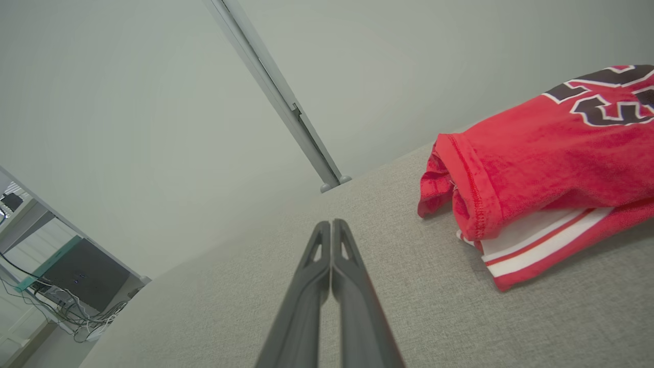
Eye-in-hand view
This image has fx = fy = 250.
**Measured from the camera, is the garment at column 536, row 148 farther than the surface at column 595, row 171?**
yep

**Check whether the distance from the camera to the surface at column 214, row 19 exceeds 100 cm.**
nope

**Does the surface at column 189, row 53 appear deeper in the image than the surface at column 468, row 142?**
yep

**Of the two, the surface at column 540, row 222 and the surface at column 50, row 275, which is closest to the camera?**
surface at column 540, row 222

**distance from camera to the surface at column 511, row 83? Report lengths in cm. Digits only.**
62.9

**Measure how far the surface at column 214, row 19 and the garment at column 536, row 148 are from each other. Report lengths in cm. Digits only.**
73.9

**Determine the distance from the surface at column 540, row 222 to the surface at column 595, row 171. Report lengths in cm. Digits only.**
4.7

